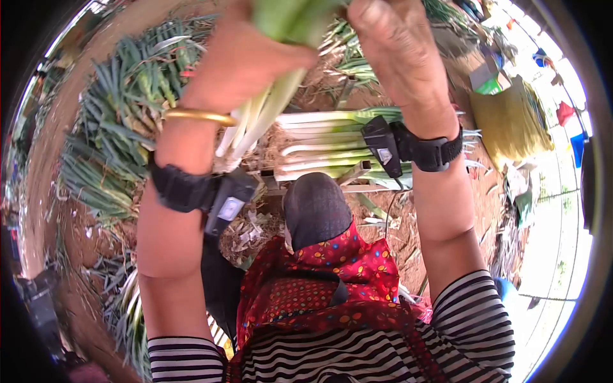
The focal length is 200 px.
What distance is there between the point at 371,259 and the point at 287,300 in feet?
0.624

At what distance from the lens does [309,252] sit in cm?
41.8

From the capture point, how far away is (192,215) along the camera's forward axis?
0.161 meters

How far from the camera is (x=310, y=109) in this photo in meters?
1.008

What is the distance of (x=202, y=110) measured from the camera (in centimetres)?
12.2

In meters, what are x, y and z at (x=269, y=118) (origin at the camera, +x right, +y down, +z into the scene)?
(-0.035, -0.081, 0.223)

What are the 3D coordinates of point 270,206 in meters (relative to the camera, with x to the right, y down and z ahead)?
(-0.124, 0.087, 0.864)

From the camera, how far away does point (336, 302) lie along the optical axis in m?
0.307

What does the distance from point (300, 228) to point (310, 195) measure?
78 millimetres

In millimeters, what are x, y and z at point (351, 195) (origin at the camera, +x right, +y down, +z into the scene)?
(244, 42, 882)

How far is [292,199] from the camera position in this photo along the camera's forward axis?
427mm

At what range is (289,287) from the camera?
37.2 cm

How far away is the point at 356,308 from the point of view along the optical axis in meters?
0.226

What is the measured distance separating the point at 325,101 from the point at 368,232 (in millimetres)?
706

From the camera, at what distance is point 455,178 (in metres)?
0.152
